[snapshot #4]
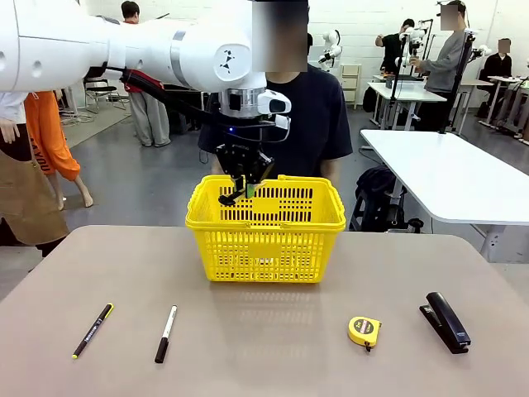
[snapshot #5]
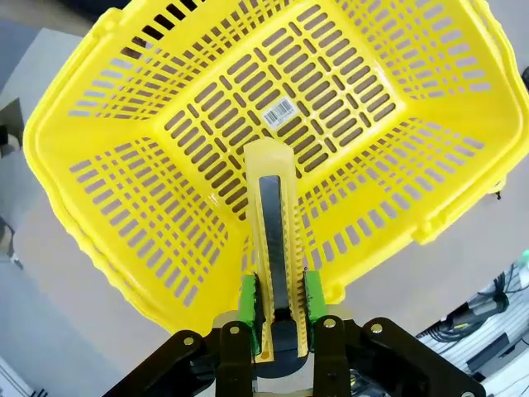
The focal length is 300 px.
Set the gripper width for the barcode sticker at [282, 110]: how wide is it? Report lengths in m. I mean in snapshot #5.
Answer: ~0.025 metres
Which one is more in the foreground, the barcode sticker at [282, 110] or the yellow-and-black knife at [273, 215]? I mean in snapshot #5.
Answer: The yellow-and-black knife
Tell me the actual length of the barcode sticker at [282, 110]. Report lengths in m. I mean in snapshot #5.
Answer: ~0.037 metres
